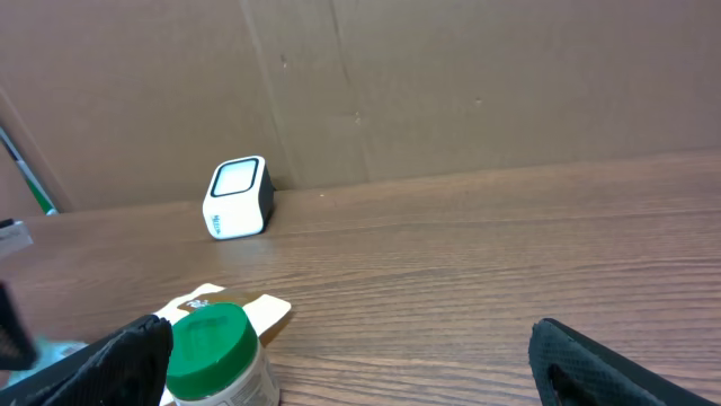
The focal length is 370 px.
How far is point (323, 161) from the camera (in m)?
0.674
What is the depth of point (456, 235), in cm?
45.9
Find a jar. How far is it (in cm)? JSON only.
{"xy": [219, 368], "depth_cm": 23.4}
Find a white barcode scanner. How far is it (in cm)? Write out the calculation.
Pixel: (239, 197)
Opposite edges: (203, 203), (272, 192)
Size in the image = sqrt((272 - 203)^2 + (203 - 192)^2) = 70 px
Physical size: about 10.9 cm
Distance from the camera = focal length * physical size / size in the image = 370 * 10.9 / 70 = 57.6 cm
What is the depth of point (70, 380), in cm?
6.0
